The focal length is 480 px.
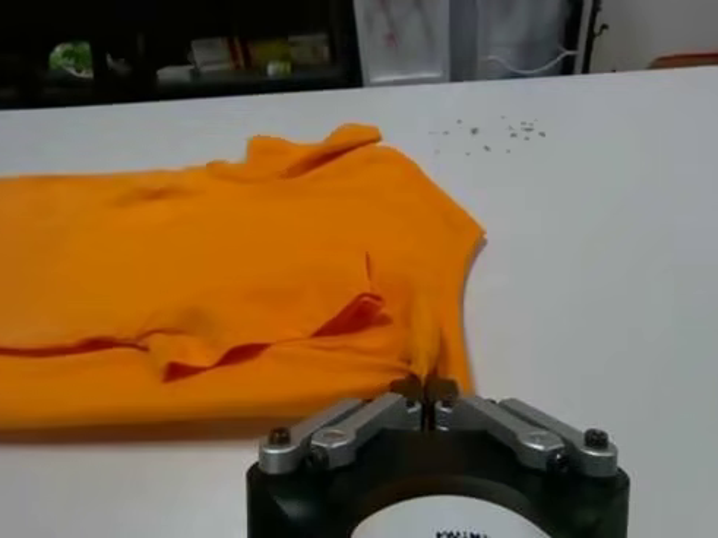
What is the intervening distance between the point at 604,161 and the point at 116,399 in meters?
0.427

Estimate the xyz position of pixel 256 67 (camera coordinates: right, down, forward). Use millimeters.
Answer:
(-387, -767, 1880)

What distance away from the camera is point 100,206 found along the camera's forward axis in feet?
1.466

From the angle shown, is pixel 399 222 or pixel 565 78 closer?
pixel 399 222

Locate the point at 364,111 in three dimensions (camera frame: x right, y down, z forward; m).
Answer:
(0.008, -0.185, 0.572)

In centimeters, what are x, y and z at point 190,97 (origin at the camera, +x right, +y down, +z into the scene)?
(-61.2, -62.9, 182.1)

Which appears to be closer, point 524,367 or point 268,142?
point 524,367

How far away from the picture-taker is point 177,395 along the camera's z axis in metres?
0.278

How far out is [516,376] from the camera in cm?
26.7

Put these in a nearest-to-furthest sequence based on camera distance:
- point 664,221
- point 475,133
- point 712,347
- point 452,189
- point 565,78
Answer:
1. point 712,347
2. point 664,221
3. point 452,189
4. point 475,133
5. point 565,78

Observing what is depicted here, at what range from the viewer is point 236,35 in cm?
188.0

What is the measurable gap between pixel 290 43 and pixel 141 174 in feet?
5.064

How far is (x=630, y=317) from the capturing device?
28.6 cm

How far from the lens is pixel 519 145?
0.469m

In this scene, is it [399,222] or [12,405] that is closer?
[12,405]

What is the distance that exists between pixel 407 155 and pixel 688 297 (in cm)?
28.0

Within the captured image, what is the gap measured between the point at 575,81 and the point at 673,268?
353 millimetres

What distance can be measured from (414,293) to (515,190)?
0.547 feet

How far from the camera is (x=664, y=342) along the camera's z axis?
269 millimetres

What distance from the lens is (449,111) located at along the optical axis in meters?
0.547

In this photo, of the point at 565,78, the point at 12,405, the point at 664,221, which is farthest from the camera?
the point at 565,78

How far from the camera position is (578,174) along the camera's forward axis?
415 millimetres

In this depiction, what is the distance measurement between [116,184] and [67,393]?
0.244 m
